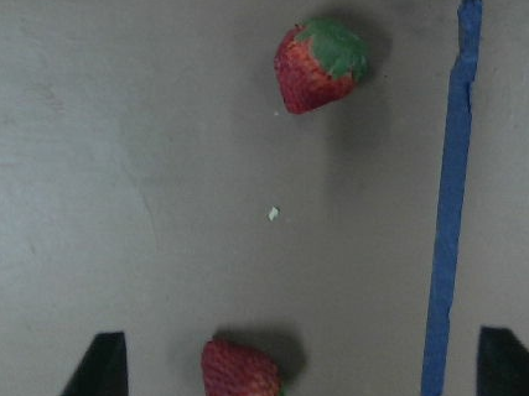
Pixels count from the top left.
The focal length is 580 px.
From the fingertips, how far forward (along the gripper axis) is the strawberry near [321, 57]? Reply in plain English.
Around 4.3 centimetres to go.
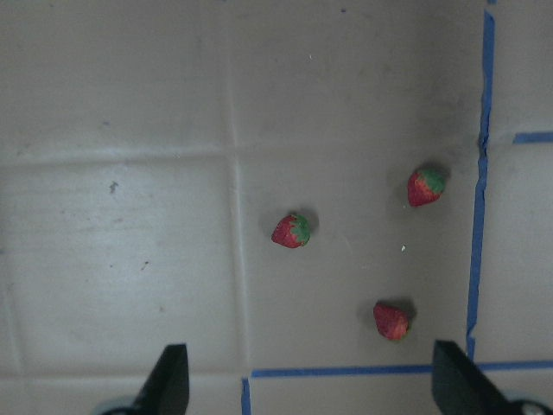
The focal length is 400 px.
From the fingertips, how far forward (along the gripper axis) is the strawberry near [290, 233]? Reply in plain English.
Around 20.9 centimetres to go.
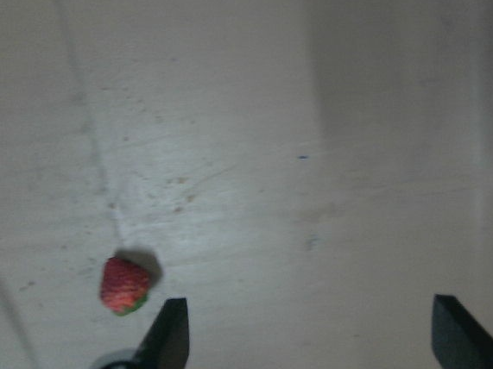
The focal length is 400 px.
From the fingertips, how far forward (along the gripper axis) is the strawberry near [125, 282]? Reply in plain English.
Around 10.6 centimetres to go.
